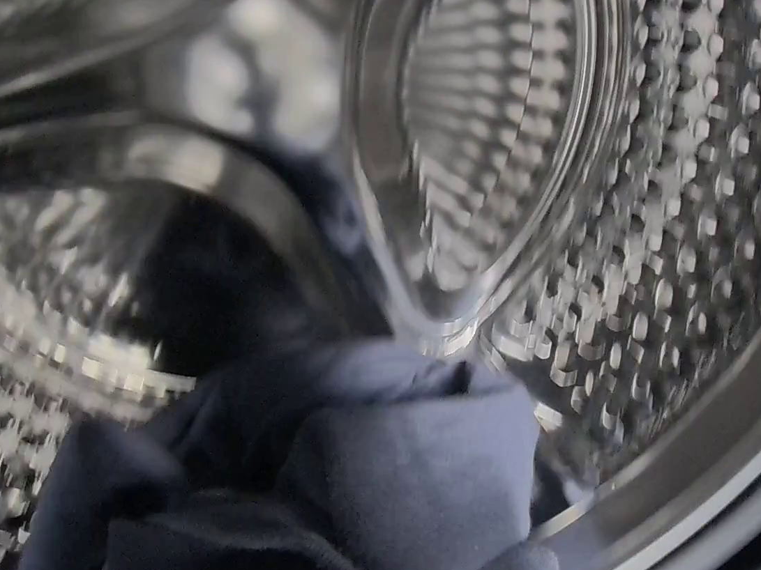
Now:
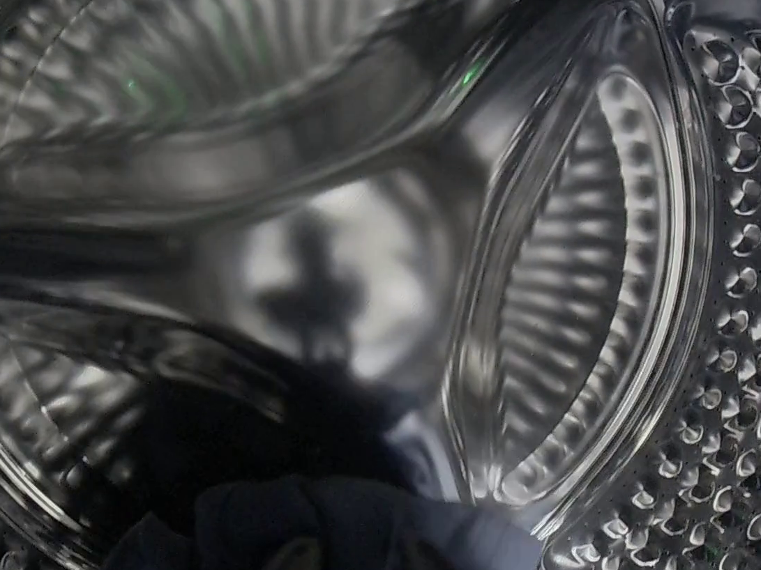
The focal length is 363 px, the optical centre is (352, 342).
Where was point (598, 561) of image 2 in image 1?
[534, 331]
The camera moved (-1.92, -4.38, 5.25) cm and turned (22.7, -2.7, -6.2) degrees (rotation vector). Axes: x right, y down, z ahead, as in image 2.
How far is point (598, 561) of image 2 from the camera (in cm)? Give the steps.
In image 1: (534, 331)
Lens distortion: too large to triangulate
Depth by eye ≈ 21.4 cm
